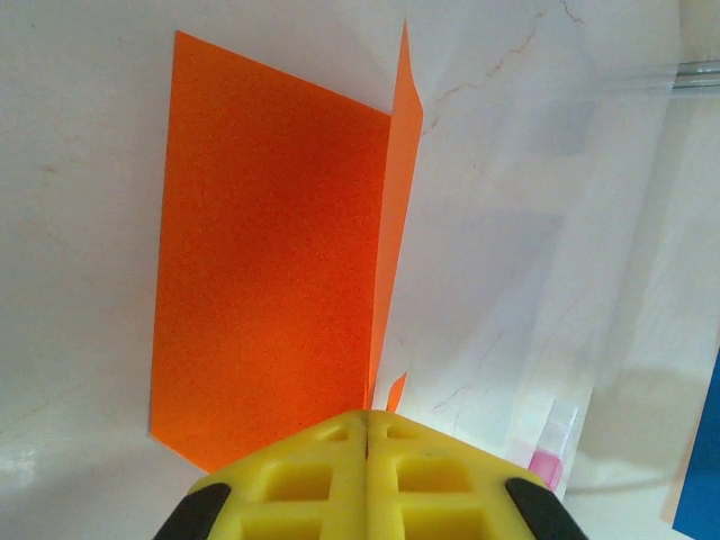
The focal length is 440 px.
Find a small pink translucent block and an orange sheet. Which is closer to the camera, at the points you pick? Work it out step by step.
Small pink translucent block: pixel (546, 466), depth ≈ 42.7 cm
Orange sheet: pixel (281, 190), depth ≈ 13.1 cm
Comparison: 13.1 < 42.7
Closer: orange sheet
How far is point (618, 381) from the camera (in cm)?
66.8
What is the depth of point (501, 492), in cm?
6.0
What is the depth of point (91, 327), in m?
0.100
